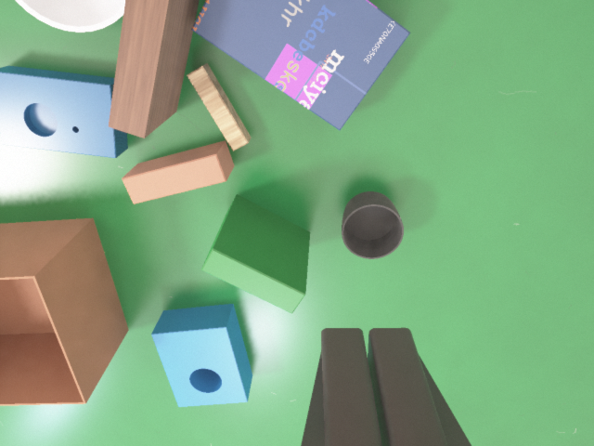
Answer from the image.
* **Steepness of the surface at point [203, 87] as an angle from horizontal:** 0°
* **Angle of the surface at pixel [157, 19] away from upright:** 90°
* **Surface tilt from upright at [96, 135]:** 90°
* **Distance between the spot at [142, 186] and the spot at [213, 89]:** 0.08 m
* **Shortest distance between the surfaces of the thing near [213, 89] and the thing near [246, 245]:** 0.04 m
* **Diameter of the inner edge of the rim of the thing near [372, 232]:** 0.04 m
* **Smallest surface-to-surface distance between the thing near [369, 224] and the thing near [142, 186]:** 0.09 m
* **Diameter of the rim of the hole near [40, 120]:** 0.02 m
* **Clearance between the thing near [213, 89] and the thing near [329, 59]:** 0.02 m
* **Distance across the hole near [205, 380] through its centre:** 0.03 m
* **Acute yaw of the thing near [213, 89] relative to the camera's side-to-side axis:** 62°
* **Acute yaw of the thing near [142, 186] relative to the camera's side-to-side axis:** 16°
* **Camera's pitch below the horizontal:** 63°
